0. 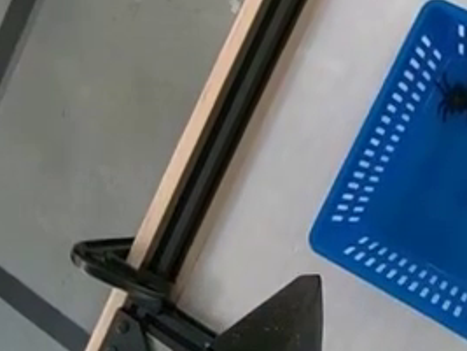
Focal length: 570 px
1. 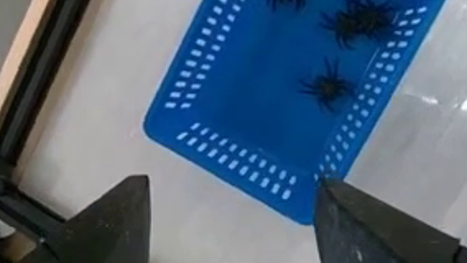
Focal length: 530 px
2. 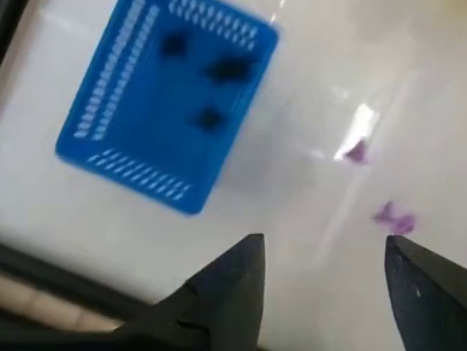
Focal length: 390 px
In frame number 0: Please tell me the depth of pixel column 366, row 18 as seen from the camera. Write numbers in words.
Three hundred sixty-three millimetres
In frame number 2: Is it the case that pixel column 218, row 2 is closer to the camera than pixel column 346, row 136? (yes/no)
Yes
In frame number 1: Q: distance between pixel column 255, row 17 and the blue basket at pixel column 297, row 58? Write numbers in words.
Thirty-seven millimetres
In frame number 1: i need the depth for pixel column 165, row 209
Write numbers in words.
Three hundred seventy-two millimetres
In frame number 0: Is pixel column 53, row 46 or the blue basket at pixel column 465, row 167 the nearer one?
The blue basket at pixel column 465, row 167
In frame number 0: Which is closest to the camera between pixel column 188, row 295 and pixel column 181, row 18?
Pixel column 188, row 295
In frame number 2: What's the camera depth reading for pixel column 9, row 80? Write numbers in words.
Three hundred fifty-six millimetres
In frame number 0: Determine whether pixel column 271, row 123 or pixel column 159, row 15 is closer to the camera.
Pixel column 271, row 123
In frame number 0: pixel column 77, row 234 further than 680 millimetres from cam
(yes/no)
Yes
